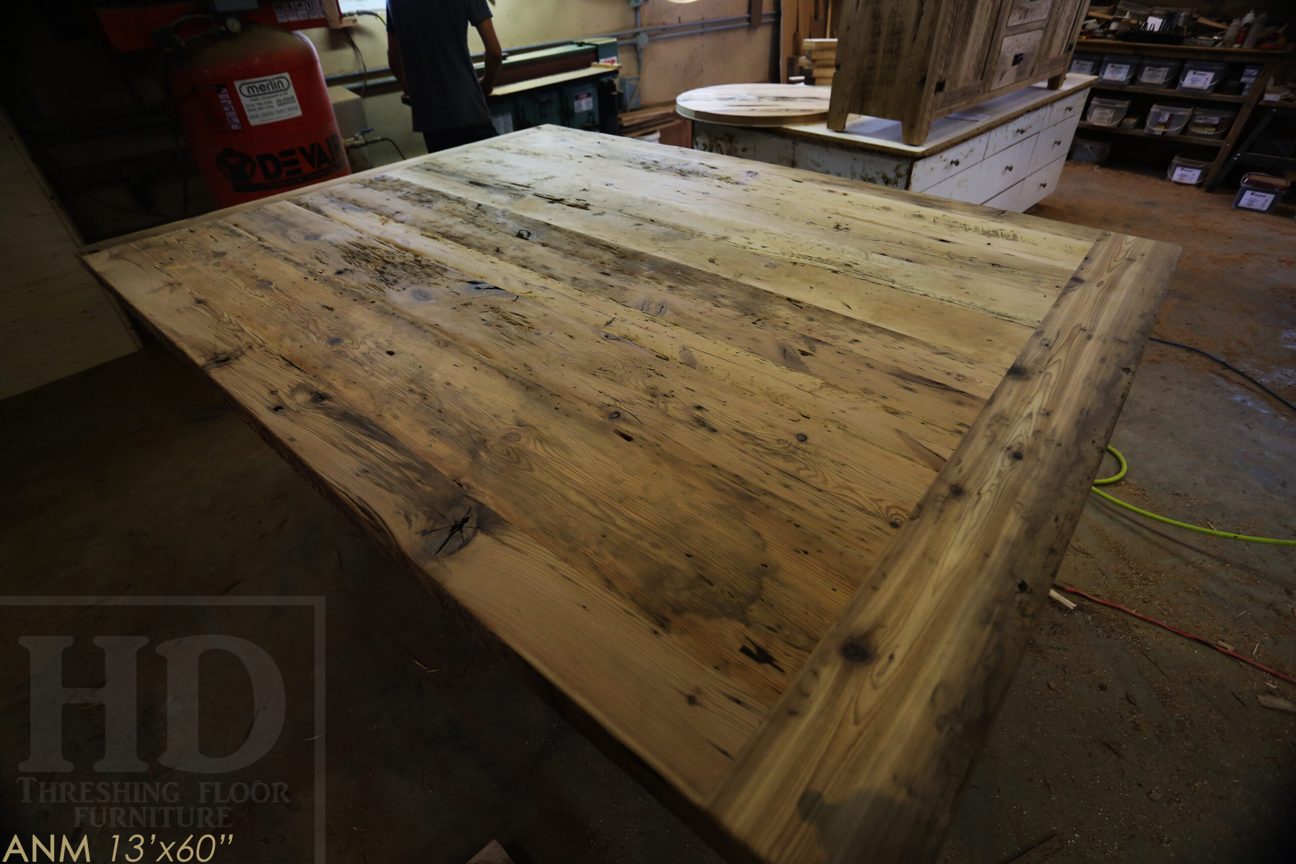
Q1. Not the length, the width: how wide is the red air compressor tank in feet?
A1. Approximately 2.3 ft

Q2. Judging from the image, how far is the red air compressor tank seen at <257, 113> from the round wooden table top seen at <755, 104> in feet?
A2. Approximately 7.6 ft

